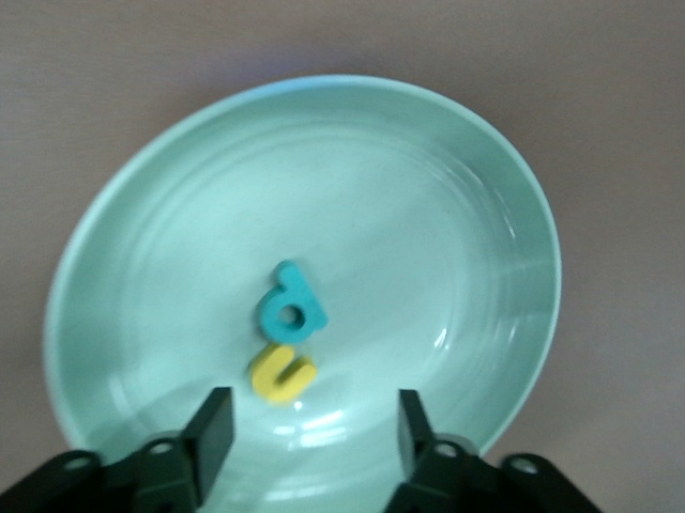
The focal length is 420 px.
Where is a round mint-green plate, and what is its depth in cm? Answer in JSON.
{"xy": [412, 218], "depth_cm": 17.2}
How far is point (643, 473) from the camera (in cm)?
29.9
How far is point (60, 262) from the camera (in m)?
0.148
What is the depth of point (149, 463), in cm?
10.7
